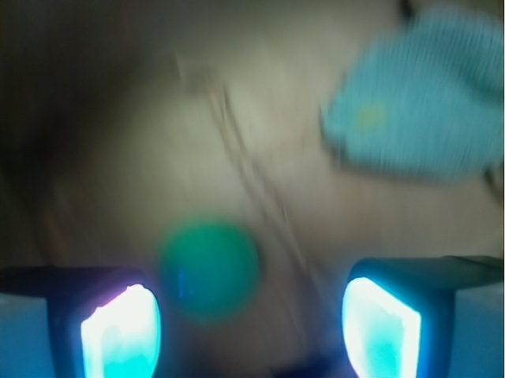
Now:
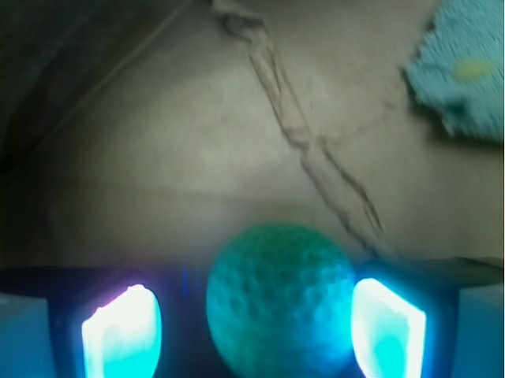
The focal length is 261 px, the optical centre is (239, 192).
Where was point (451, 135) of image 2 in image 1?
[352, 162]
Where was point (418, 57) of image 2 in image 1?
[333, 101]
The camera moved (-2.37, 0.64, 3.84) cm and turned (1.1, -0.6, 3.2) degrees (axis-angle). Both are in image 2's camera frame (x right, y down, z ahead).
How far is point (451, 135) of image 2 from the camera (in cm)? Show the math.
Same point in image 1: (352, 162)
Lens distortion: too large to triangulate
Depth ≈ 9.6 cm
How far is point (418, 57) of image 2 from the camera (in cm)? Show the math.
Same point in image 1: (333, 101)
Lens distortion: too large to triangulate
Depth ≈ 9.9 cm
